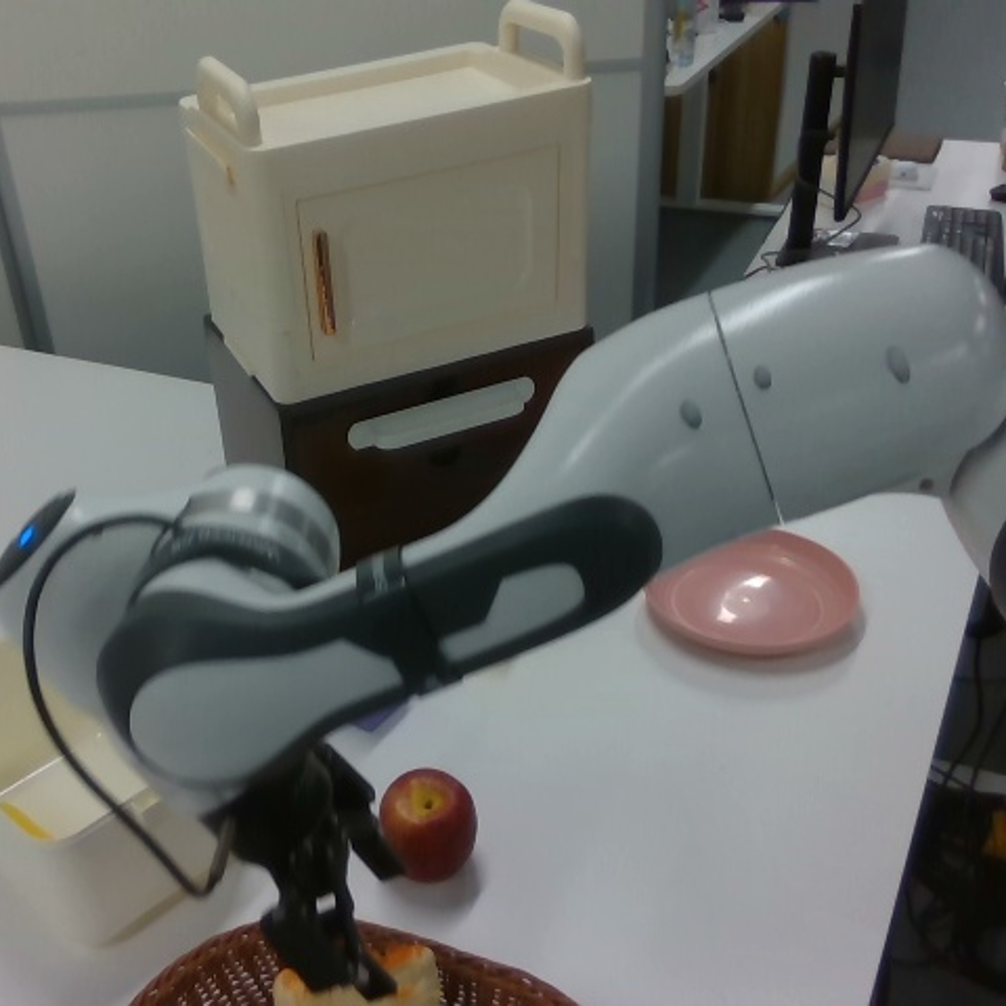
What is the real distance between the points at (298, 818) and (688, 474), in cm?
31.5
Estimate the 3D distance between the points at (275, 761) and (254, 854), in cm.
17.1
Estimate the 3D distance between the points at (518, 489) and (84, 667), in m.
0.253
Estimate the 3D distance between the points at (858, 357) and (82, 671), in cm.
39.8
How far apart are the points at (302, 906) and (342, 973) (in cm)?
4.7
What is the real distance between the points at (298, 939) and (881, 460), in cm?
40.9
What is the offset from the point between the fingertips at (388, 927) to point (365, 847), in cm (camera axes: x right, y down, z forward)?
-1.4, -4.3, 2.6
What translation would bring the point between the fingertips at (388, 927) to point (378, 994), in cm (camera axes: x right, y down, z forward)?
-0.8, 2.2, -5.3
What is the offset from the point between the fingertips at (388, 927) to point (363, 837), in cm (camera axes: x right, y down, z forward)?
-1.6, -5.1, 2.2
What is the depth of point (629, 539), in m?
0.530
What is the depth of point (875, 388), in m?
0.517
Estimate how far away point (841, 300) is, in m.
0.527
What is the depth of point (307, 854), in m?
0.742
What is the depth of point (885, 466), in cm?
53.5
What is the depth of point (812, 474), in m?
0.535
